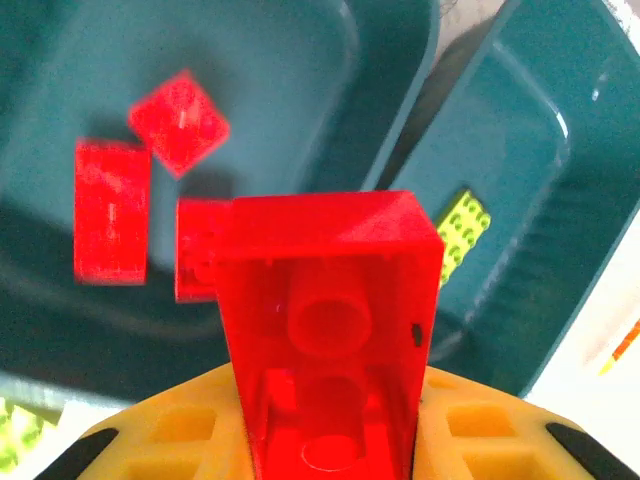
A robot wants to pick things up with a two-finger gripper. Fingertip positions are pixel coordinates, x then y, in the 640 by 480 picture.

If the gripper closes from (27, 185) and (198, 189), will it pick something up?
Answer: No

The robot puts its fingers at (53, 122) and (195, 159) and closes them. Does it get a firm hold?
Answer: No

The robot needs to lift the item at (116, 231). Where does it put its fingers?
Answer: [[53, 206], [173, 214]]

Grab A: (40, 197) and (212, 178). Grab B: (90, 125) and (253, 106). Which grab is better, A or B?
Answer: B

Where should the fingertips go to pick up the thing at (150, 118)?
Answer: [[134, 164], [223, 98]]

